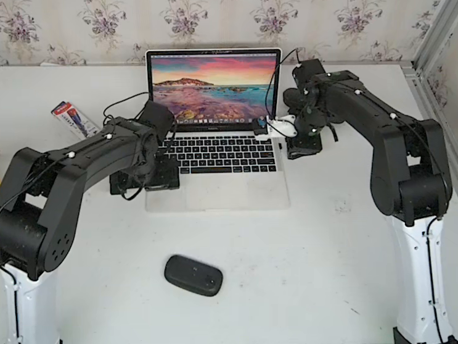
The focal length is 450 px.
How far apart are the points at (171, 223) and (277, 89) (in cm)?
38.3
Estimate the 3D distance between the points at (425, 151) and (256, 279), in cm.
41.3
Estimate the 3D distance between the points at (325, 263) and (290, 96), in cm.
41.0
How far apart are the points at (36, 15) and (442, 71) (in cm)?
107.6
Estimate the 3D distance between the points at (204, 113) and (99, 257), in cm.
39.0
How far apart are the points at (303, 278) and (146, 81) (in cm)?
52.2
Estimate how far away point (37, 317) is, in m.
0.580
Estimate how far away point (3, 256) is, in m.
0.543
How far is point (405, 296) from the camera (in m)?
0.655
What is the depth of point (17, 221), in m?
0.528
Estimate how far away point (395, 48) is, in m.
1.251
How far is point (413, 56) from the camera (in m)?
1.269
